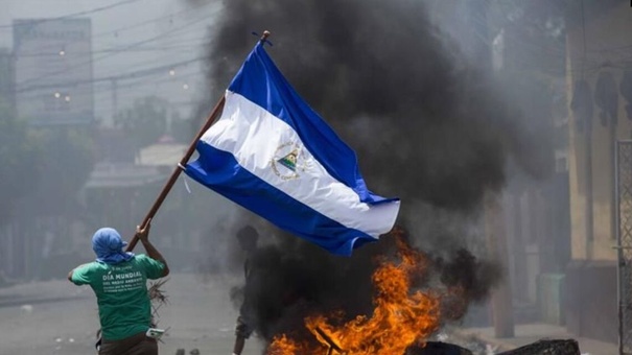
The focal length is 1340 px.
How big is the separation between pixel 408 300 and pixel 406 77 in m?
3.17

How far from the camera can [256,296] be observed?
11578 mm

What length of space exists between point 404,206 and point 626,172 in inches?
204

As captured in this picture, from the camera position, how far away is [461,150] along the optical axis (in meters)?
12.7

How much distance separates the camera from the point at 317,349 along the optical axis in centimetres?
982

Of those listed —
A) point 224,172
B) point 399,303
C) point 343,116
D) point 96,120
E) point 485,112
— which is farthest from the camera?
point 96,120

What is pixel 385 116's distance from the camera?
39.4 ft

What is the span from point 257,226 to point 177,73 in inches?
1056

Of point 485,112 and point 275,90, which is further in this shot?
point 485,112

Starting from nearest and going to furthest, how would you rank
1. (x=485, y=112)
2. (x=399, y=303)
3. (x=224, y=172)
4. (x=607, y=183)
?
(x=224, y=172) → (x=399, y=303) → (x=485, y=112) → (x=607, y=183)

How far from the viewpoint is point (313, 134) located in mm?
8148

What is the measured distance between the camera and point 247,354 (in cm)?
1595

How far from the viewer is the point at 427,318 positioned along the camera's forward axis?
967cm

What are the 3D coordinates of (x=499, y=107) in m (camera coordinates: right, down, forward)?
(2.22, -0.85, 16.09)

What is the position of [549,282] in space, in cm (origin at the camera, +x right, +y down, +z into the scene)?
(351, 158, 2005)

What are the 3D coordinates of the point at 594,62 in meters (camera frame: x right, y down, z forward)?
(3.79, -1.57, 18.14)

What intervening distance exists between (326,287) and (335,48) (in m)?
2.42

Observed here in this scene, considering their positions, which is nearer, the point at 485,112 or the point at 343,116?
the point at 343,116

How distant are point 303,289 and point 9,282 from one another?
105 feet

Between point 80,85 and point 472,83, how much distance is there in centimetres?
2706

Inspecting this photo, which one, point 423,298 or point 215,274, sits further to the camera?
point 215,274

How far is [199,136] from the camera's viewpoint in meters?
7.85

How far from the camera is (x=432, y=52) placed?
13.1m
